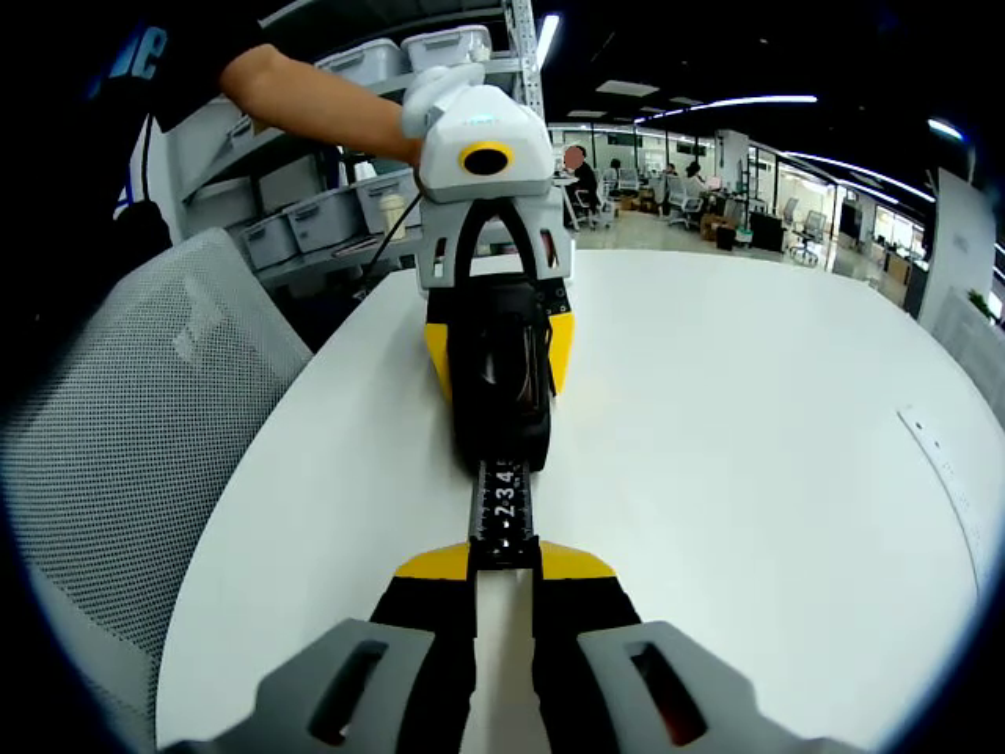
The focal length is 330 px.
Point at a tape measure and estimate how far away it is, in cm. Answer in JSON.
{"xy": [504, 542], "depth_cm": 11.9}
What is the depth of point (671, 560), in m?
0.118
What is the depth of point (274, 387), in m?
0.271
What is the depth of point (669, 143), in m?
4.167
